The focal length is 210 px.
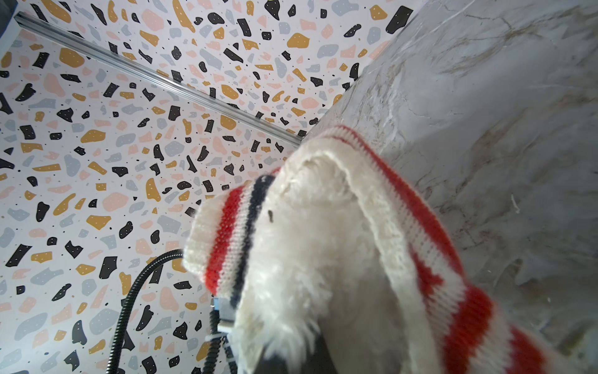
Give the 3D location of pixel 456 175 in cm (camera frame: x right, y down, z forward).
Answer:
(19.8, -0.9, 25.7)

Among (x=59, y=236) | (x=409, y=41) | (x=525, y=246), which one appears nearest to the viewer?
(x=525, y=246)

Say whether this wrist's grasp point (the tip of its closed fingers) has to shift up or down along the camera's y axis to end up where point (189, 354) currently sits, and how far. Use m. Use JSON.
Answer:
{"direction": "down", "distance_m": 0.415}

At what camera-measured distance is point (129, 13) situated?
22.99 inches

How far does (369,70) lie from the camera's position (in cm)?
53.2

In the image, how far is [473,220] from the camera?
227mm

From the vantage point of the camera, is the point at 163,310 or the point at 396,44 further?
the point at 163,310

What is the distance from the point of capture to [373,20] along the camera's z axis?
0.488m

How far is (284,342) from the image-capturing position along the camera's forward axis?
6.6cm

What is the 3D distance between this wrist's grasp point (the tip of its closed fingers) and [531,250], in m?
0.223

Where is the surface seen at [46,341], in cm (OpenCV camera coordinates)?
(-61.0, 36.2, 51.8)

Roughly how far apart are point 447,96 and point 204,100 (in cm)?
77.8

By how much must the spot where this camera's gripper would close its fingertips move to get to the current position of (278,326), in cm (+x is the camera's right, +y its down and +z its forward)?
(-0.4, -1.0, -3.0)

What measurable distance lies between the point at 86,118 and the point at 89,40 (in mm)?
244

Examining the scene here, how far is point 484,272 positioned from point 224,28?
27.96 inches

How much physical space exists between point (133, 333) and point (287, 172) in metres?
0.770

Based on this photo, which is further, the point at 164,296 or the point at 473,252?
the point at 164,296

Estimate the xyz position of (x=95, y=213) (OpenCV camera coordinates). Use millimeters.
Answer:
(-584, 81, 619)

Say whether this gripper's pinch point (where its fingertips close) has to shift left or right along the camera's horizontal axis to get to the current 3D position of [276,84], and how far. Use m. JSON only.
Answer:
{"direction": "left", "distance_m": 0.058}

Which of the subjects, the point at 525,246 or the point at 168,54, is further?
the point at 168,54

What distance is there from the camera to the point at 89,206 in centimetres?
61.7

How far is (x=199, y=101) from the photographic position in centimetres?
80.3

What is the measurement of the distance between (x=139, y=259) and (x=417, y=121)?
2.590 ft

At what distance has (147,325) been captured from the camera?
0.597m

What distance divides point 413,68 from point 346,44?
0.749 feet

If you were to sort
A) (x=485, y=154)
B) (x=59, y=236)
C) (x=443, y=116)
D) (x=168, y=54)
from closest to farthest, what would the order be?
(x=485, y=154)
(x=443, y=116)
(x=59, y=236)
(x=168, y=54)

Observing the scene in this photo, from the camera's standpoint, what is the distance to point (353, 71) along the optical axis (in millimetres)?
608
